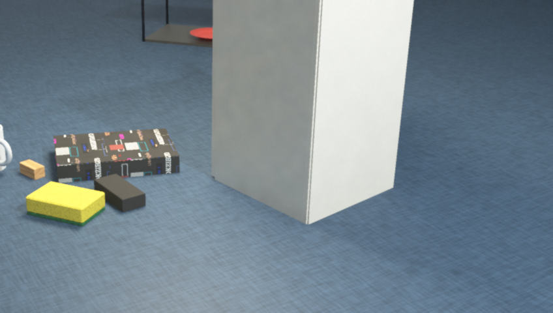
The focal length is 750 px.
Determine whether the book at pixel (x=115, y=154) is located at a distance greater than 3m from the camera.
no
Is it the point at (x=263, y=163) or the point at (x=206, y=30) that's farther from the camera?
the point at (x=206, y=30)
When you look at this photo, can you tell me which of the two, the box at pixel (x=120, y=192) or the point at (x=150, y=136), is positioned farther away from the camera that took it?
the point at (x=150, y=136)
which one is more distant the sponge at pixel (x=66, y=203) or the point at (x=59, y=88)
the point at (x=59, y=88)
